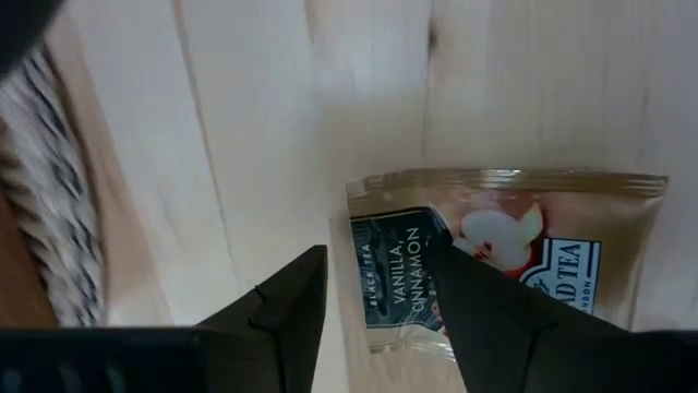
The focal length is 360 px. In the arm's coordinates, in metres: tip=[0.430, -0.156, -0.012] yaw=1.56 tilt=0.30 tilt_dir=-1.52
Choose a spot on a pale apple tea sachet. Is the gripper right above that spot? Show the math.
Pale apple tea sachet: pixel (551, 224)
Going straight down, the gripper lands at: (383, 261)
Gap right in the picture ~ 0.042 m
Gap up in the picture ~ 0.023 m
Picture right, in the arm's axes = (cos(yaw), sin(yaw)) = (cos(1.56), sin(1.56)) = (0.011, 1.000)
Picture up, in the arm's axes = (-sin(yaw), cos(yaw)) = (-1.000, 0.011)
Move = gap right * picture right + gap up * picture up = 0.042 * (0.011, 1.000) + 0.023 * (-1.000, 0.011) = (-0.023, 0.042) m
Target = tip + move = (0.430, -0.156) + (-0.023, 0.042) = (0.407, -0.114) m
Distance to move = sqrt((-0.023)**2 + 0.042**2) = 0.048 m
Lined up (within 0.02 m)? 0.048 >= 0.02, so no
